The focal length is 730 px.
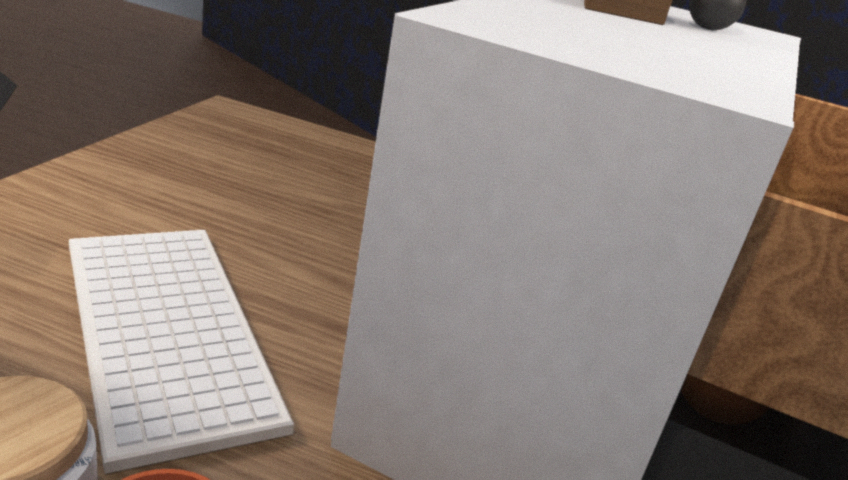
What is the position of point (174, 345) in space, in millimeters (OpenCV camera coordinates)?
(-203, 86, 591)

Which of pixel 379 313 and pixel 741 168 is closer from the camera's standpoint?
pixel 741 168

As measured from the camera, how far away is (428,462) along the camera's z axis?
504mm

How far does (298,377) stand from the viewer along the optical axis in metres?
0.604

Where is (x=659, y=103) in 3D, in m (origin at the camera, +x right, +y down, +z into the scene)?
(0.114, -0.066, 0.350)

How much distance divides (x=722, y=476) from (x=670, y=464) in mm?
29

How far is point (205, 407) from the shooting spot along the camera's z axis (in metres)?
0.532

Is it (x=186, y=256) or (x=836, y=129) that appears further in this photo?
(x=186, y=256)

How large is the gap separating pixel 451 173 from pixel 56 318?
399 mm

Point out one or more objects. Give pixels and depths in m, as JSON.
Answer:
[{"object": "keyboard", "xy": [169, 350], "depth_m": 0.584}]

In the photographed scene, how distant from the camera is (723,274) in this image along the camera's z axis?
1.202ft

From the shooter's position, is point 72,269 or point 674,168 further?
point 72,269

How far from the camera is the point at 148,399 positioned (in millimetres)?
529

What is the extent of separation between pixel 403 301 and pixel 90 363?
266 mm

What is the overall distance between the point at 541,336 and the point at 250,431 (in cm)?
23.2

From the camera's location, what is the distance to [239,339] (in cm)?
60.9

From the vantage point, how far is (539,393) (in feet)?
1.449

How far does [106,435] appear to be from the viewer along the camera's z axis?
49.6cm
